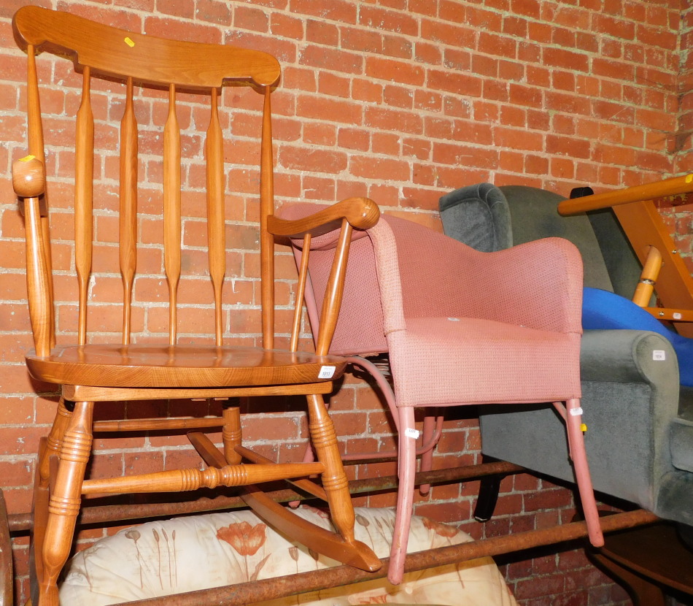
1. Which of the two, the chair backrest at x=138, y=155 or the chair seat at x=179, y=366, is further from the camera?
The chair backrest
2. camera to the chair top rail distance pls
No need to be exact.
217 cm
3. How far is the pink upholstered chair at x=458, y=333 from where the picture was taken? No need to be exact.
189 cm
4. what depth is point x=663, y=131 at
No need to be exact.
306 cm
5. Tell me how far into the scene point x=677, y=55 sits, measured from the camera. No need to be exact.
309 cm
6. Which is more close to camera, point x=155, y=221 or point x=556, y=393?
Point x=556, y=393
7. distance from the pink upholstered chair at x=458, y=333 to the chair seat at x=179, y=366? No need to be exact.
57 cm
